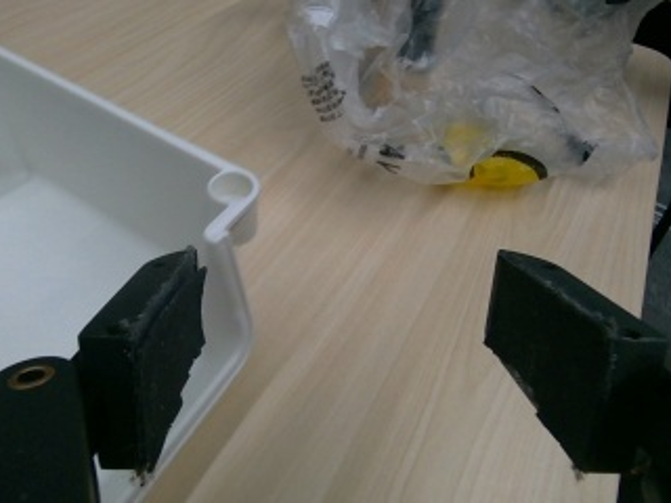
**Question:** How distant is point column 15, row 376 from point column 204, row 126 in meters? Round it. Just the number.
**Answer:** 0.27

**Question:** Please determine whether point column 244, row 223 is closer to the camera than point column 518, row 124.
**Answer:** yes

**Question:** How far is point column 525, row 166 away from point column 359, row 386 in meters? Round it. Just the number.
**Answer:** 0.17

